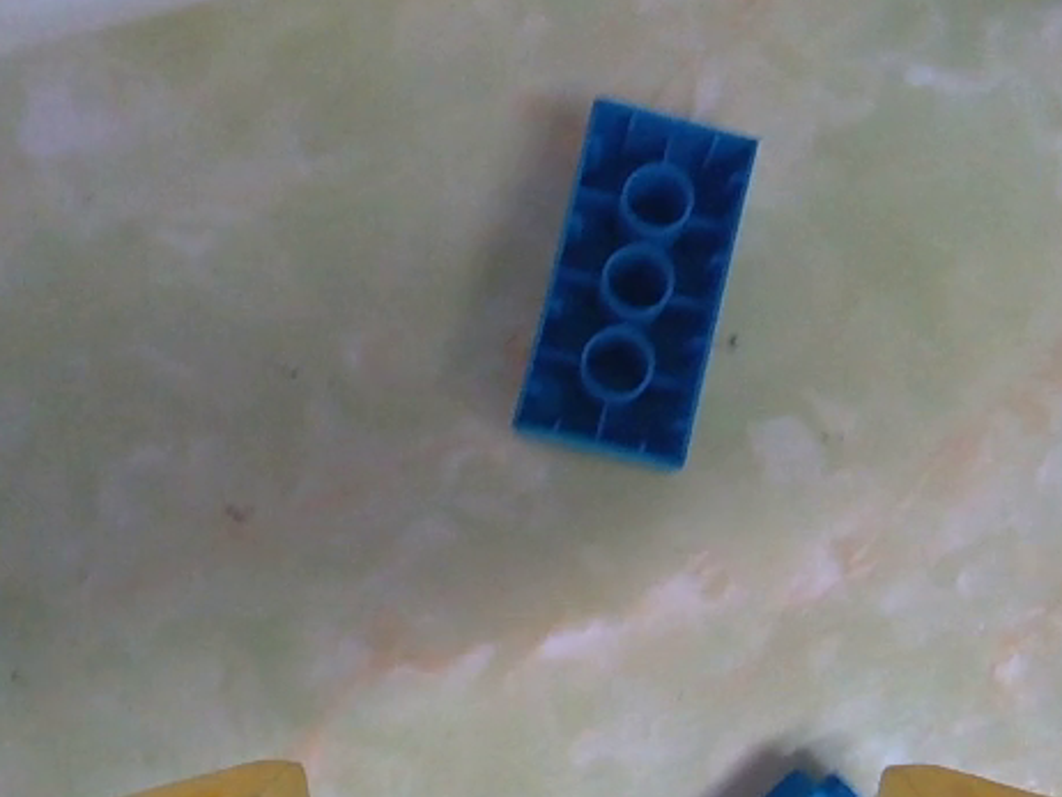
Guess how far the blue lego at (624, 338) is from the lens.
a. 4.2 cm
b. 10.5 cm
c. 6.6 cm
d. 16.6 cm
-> d.
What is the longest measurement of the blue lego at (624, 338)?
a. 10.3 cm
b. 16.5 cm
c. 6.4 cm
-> c.
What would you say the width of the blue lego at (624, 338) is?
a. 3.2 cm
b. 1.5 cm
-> a.
